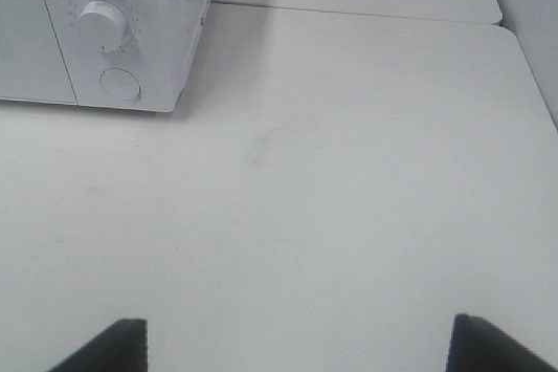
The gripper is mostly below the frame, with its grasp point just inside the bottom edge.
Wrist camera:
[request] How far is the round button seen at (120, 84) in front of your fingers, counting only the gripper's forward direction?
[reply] Depth-wise, along the approach, the round button seen at (120, 84) lies in front of the fingers by 403 mm.
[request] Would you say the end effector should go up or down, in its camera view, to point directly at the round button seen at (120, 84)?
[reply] To face the round button seen at (120, 84) head-on, the arm should shift in its camera frame up.
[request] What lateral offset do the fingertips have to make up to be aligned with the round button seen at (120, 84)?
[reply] The off-center distance of the round button seen at (120, 84) from the gripper centerline is 157 mm to the left.
